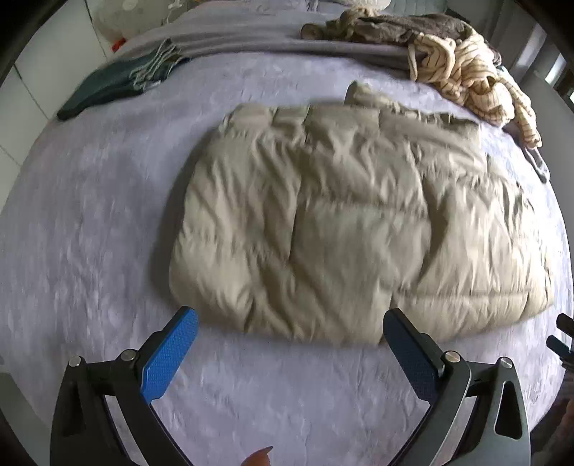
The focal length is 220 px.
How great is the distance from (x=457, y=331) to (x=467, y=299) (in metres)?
0.035

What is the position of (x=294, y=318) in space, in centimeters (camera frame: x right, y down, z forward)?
(0.5, 6.0, 17.3)

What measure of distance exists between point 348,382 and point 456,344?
0.460 ft

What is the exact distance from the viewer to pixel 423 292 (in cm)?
17.1

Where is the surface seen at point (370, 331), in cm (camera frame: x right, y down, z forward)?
(6.9, 7.3, 16.6)

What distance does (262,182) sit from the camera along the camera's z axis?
20.2 cm

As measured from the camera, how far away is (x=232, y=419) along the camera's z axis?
0.166 m

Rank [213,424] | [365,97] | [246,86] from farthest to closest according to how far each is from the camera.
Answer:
[246,86] > [365,97] > [213,424]

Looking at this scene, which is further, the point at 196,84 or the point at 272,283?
the point at 196,84

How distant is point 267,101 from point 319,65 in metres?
0.204

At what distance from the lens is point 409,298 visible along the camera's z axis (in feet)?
0.563

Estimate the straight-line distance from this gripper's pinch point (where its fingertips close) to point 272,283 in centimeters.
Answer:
5.2

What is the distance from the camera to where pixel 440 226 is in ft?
0.556

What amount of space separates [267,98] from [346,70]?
22.4 cm

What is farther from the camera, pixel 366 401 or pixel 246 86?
pixel 246 86

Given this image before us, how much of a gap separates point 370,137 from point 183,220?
206mm

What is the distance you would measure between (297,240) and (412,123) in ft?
0.693

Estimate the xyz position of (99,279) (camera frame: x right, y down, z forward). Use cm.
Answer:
(-24.0, 4.6, 20.2)

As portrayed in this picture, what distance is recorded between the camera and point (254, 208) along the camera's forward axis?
19.8 cm

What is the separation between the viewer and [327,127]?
21.8 cm

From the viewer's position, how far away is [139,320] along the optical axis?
0.188 m

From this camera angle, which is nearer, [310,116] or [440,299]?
[440,299]

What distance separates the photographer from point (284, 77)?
0.325 metres

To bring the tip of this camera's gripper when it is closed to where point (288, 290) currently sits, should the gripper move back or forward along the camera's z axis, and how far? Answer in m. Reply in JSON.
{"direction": "forward", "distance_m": 0.049}

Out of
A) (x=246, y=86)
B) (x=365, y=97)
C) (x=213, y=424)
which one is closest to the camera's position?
(x=213, y=424)

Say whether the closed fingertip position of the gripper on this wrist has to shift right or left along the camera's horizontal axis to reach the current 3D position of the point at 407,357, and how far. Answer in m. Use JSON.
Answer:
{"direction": "right", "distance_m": 0.050}

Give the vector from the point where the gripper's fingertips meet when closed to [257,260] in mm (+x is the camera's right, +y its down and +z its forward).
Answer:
(-26, -21, 54)
